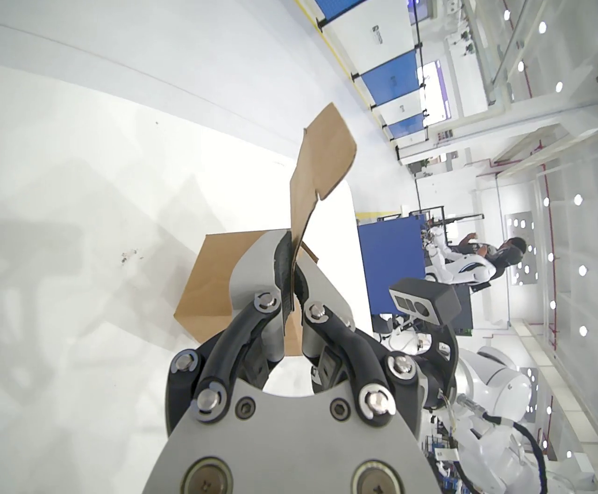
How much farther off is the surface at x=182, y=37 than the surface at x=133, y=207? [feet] 2.8 feet
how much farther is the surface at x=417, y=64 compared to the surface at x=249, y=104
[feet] 6.6 feet
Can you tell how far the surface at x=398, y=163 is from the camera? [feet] 19.0 feet
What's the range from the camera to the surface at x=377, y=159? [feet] 14.1 feet
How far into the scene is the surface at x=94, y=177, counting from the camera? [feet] 0.5 feet
